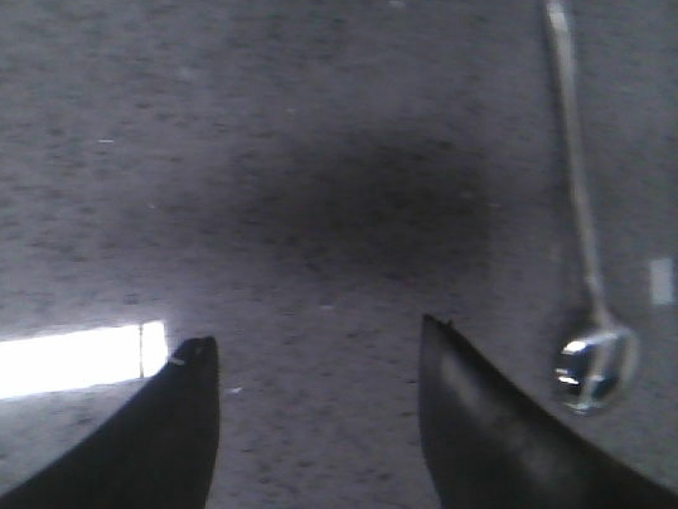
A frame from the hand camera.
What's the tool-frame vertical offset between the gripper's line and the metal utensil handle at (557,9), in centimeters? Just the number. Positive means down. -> -5.9
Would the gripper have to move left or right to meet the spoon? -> right
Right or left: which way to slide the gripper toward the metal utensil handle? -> right
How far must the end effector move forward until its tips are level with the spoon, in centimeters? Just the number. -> 12.8
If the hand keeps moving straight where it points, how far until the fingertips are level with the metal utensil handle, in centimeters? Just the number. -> 17.7
